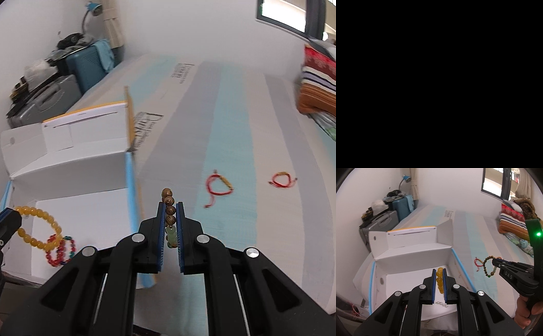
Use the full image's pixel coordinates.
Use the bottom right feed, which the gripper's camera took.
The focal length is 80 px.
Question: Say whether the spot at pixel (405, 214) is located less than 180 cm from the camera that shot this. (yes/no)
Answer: yes

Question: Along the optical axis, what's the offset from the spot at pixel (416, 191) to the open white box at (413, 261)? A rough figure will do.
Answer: about -56 cm

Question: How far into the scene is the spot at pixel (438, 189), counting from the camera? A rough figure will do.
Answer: about 91 cm

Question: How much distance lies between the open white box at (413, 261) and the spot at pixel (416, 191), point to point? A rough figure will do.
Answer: about 112 cm

